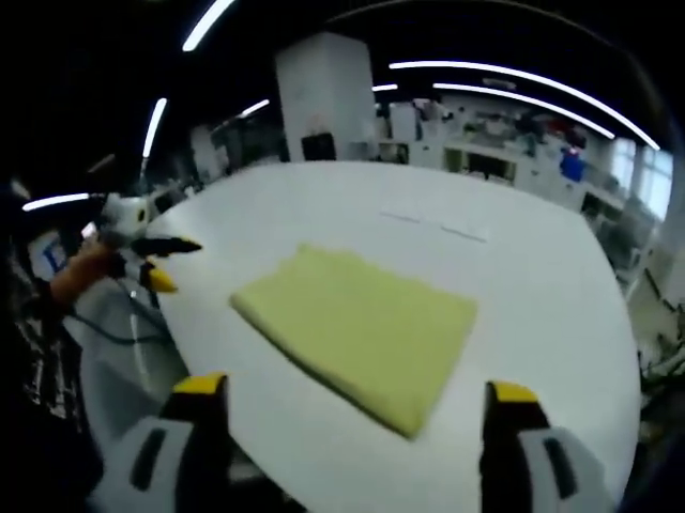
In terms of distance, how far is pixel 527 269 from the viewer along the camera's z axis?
1.195 feet

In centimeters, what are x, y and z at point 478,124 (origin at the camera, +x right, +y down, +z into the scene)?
(302.4, -361.7, 383.0)

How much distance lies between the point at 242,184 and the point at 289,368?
4.239ft

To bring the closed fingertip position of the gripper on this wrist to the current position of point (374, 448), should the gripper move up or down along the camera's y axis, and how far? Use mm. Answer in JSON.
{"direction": "down", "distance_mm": 123}

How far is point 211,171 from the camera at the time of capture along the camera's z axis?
4106 mm

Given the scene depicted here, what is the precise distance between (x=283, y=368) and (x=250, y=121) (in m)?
5.877

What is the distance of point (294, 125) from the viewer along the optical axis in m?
2.538

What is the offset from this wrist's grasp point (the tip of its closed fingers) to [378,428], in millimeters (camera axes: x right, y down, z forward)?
(16, 108, 71)

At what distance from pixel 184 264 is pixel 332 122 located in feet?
8.445

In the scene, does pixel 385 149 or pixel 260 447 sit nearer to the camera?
pixel 260 447

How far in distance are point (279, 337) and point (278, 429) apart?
0.137 metres

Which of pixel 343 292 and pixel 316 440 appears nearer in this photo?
pixel 316 440

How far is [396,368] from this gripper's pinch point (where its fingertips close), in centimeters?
14.6

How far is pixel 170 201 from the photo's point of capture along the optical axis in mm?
3419

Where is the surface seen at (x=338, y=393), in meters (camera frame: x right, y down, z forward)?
(-0.016, 0.138, 0.236)

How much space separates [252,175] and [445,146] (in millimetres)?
1902

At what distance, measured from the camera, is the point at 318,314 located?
1.103 ft

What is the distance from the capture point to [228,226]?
671 millimetres

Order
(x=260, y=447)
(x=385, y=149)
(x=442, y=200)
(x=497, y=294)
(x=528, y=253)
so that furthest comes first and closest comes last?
1. (x=385, y=149)
2. (x=442, y=200)
3. (x=528, y=253)
4. (x=497, y=294)
5. (x=260, y=447)

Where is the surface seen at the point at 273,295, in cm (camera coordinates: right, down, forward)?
(-13.9, 3.5, 37.9)

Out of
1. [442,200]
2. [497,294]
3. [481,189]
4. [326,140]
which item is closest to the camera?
[497,294]

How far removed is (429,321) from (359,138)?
9.835 ft

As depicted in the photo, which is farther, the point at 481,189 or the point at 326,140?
the point at 326,140

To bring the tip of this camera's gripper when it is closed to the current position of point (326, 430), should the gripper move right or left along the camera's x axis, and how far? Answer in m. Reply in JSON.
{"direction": "left", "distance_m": 0.039}

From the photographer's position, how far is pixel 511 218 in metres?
0.541

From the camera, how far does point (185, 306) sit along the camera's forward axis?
1.233 ft

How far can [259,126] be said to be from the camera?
4.033 meters
